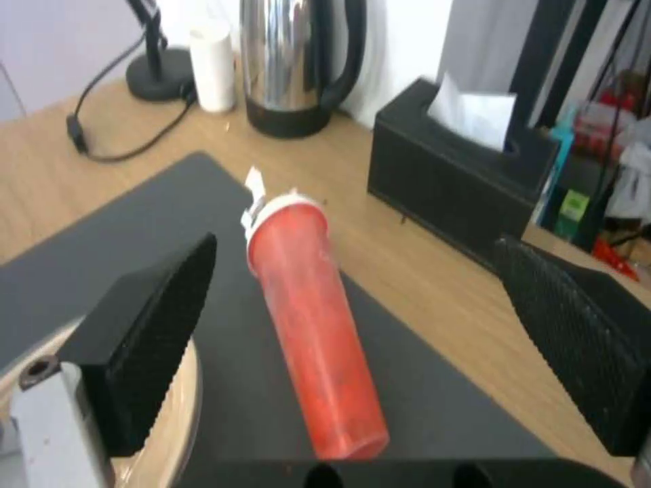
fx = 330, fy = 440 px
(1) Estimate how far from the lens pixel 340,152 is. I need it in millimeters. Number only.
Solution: 529
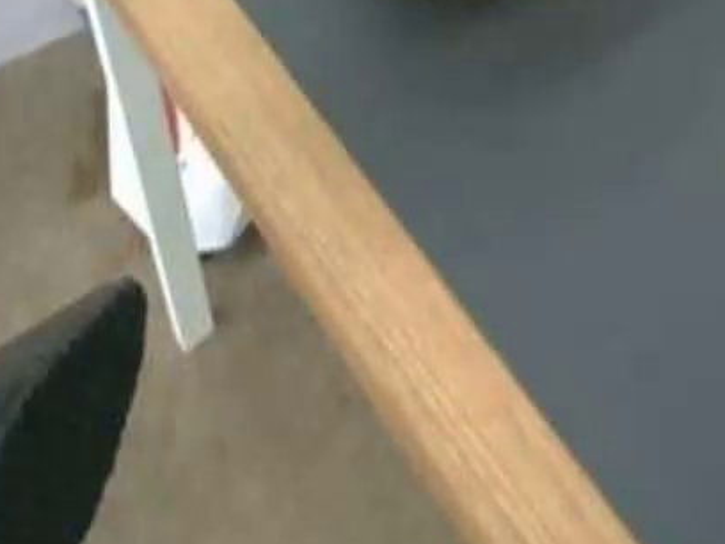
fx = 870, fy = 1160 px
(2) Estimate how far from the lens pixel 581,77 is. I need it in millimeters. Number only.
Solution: 370
